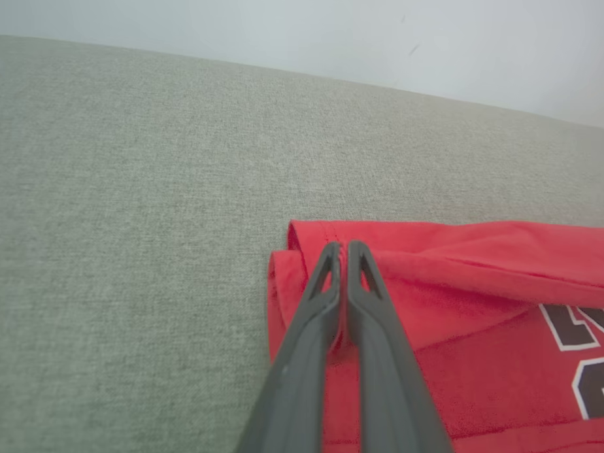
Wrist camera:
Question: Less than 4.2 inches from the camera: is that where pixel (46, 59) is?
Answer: No.

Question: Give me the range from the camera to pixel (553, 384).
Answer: About 134 millimeters.

